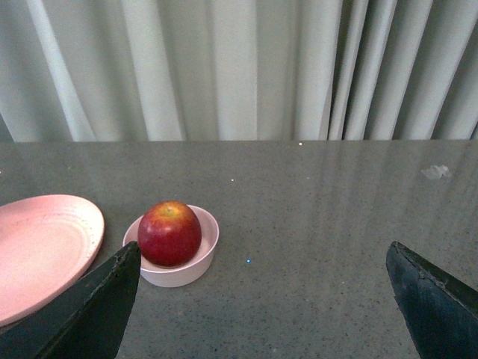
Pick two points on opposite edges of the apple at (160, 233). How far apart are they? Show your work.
Actual span: about 7.6 cm
Edge pixels: (137, 233), (201, 233)
Apparent span = 201 - 137 = 64 px
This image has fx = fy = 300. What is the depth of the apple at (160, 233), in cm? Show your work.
Distance from the camera = focal length * actual span / apparent span = 300 * 7.6 / 64 = 35.6 cm
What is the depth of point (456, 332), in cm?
7.2
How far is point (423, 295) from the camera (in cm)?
8.2
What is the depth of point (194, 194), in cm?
52.9
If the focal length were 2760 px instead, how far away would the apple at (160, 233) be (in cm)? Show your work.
Distance from the camera = focal length * actual span / apparent span = 2760 * 7.6 / 64 = 327.8 cm
